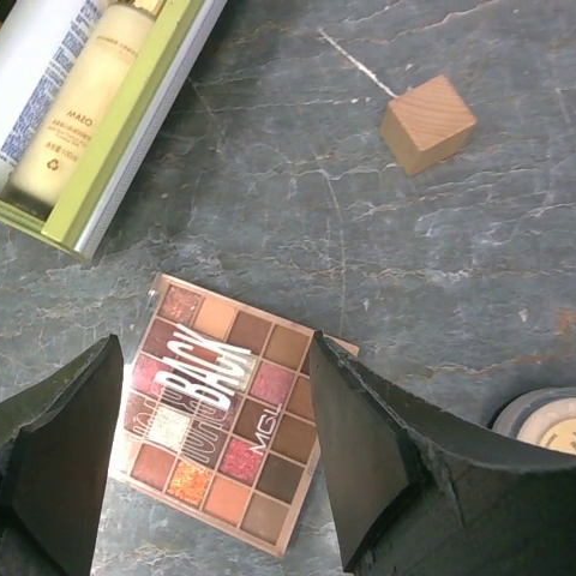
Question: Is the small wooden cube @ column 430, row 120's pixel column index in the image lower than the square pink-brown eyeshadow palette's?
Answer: No.

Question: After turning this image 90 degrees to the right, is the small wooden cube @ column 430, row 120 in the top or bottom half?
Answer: Bottom.

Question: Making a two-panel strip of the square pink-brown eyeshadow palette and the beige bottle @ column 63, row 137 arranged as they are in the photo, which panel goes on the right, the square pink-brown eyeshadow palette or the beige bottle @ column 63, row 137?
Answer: The square pink-brown eyeshadow palette.

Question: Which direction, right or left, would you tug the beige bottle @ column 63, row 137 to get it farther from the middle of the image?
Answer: Left.

